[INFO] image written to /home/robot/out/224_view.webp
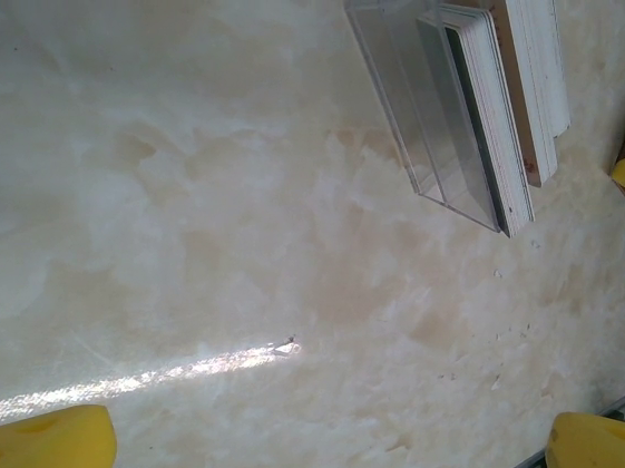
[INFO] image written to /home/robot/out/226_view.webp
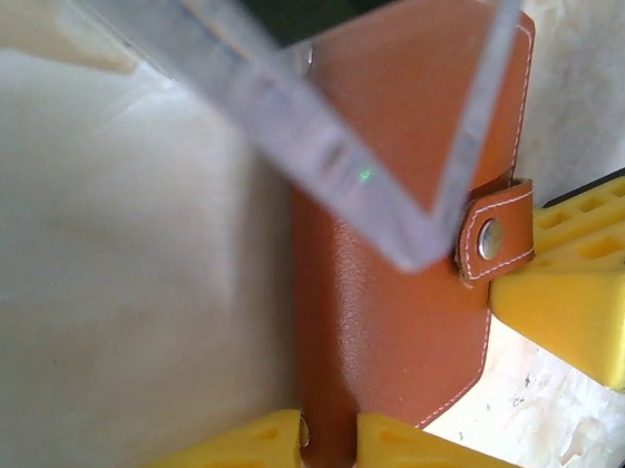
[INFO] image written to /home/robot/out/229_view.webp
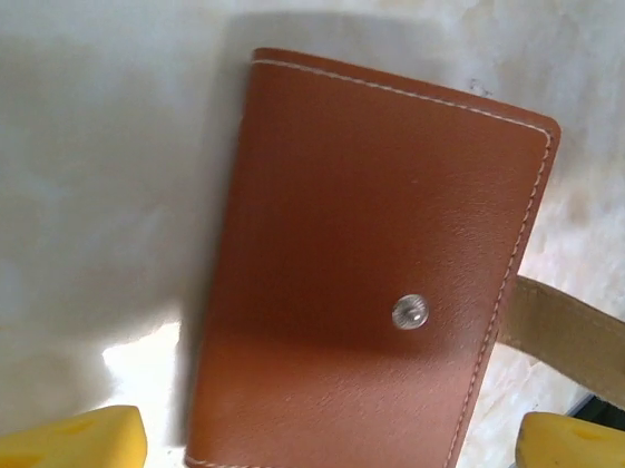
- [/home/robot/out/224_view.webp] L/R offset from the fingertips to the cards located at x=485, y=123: Right 5.4 cm
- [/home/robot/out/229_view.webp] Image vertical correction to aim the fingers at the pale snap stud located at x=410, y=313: Up
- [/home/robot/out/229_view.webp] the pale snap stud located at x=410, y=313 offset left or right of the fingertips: Right 2.0 cm
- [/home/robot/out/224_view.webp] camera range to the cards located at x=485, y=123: 15.5 cm
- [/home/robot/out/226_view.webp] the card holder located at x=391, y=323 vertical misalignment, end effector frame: Up 1.8 cm
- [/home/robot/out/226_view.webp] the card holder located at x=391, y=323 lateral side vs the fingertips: Right
